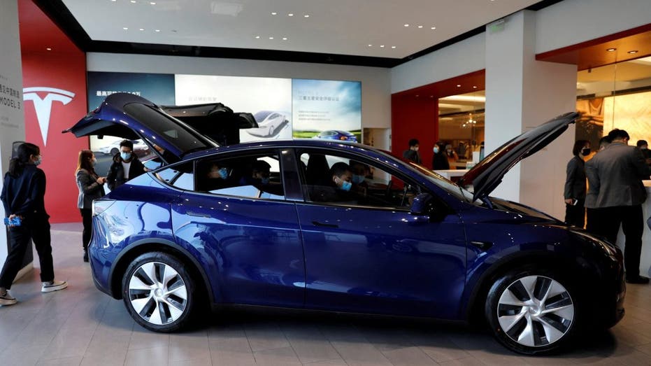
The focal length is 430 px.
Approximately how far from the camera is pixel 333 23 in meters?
8.06

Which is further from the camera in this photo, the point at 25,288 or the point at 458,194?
the point at 25,288

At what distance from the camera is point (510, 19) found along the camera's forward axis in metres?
7.80

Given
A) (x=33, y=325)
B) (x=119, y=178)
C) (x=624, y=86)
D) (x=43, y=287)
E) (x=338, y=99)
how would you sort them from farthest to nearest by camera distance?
(x=338, y=99) → (x=624, y=86) → (x=119, y=178) → (x=43, y=287) → (x=33, y=325)

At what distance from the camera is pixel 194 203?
10.0 ft

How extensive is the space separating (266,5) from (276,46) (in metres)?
2.75

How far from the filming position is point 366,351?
2896 mm

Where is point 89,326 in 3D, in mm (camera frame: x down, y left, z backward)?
(1138, 1871, -3418)

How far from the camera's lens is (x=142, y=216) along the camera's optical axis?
10.3 ft

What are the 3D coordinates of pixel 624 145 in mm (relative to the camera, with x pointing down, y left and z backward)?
(-398, -3145, -4535)

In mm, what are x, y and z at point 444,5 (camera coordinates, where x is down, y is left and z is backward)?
(-2921, -1963, -7109)

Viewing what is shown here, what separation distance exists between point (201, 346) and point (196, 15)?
6282 millimetres

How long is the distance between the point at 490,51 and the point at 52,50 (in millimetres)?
9107

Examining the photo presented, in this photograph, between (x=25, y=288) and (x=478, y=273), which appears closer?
(x=478, y=273)

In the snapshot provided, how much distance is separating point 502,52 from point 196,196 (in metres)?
6.97

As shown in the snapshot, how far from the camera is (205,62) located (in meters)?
10.8

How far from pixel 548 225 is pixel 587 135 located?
26.8ft

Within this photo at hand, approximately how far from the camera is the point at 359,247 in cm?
281

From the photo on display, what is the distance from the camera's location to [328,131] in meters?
11.9

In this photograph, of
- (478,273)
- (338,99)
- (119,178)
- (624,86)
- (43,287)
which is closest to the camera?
(478,273)

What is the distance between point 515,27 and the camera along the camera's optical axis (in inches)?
303

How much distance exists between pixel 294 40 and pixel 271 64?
2143 mm
